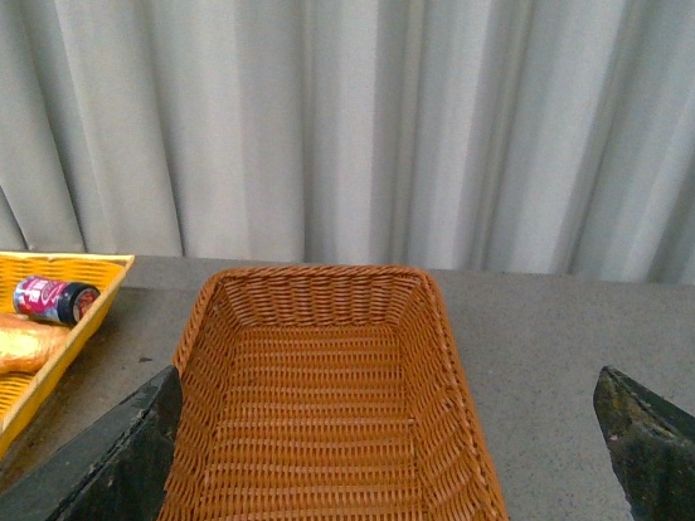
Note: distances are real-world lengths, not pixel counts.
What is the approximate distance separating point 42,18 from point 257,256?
0.372 metres

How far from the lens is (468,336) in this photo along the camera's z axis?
560 mm

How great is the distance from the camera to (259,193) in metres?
0.643

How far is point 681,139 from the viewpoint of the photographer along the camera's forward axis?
0.596 meters

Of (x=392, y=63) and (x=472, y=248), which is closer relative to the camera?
(x=392, y=63)

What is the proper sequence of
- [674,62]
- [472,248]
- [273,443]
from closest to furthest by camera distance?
[273,443] → [674,62] → [472,248]

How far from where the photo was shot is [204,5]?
1.753ft

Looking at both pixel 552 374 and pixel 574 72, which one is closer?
pixel 552 374

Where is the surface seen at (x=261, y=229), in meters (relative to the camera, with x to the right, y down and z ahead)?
(-0.116, -0.041, 0.674)

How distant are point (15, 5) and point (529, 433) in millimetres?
689

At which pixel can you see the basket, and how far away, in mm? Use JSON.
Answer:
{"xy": [325, 424], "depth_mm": 429}

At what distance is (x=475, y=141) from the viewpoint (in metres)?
0.617

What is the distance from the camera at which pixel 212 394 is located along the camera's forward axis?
1.448 feet

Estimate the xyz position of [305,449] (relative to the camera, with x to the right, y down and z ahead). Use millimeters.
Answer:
(-34, 154, 405)

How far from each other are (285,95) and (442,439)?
1.370ft

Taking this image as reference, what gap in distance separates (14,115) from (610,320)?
74.4cm

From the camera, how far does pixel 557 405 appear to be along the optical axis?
472mm

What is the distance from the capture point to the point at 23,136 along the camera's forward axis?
595mm
